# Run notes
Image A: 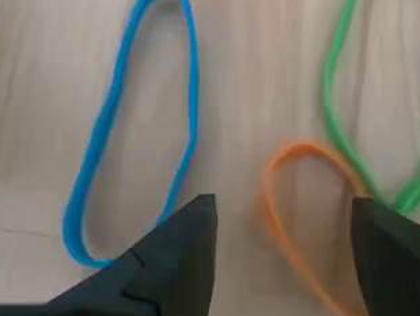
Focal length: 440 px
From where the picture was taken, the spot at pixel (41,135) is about 5.0 inches away.
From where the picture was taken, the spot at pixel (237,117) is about 4.6 inches away.
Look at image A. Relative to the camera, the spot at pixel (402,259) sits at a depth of 3.0 inches.
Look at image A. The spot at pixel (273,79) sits 4.6 inches from the camera.
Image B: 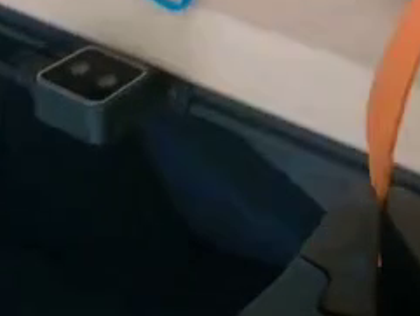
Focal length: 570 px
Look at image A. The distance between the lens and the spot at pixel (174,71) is 4.8 inches.
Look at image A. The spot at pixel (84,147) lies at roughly 4.9 inches from the camera.
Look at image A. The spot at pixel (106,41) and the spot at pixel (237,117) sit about 1.7 inches from each other.
